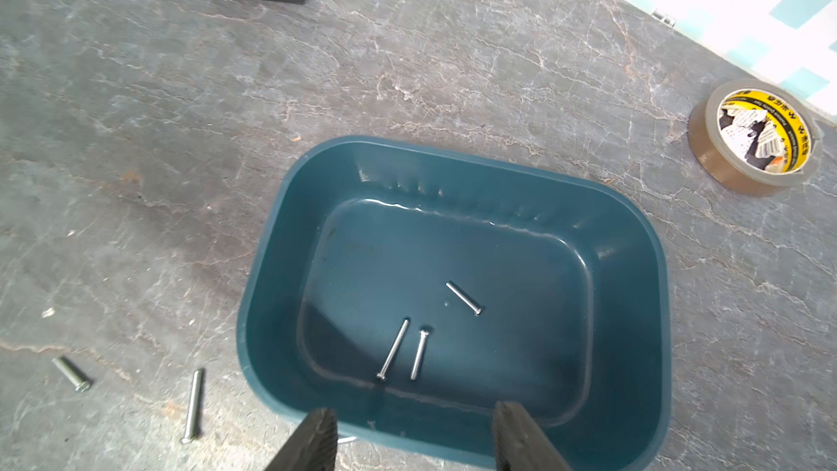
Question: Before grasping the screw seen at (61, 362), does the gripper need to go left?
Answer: Yes.

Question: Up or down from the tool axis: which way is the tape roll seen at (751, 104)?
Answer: Up.

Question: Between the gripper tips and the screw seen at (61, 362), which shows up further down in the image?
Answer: The gripper tips.

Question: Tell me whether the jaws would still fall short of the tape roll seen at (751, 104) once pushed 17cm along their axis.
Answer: Yes.

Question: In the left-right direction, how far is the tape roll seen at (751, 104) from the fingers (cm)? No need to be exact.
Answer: 31cm to the right.

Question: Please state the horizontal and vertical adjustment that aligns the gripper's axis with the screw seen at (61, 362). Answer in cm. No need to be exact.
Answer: 26cm to the left, 9cm down.

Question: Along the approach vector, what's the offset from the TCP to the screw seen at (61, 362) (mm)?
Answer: 109mm.

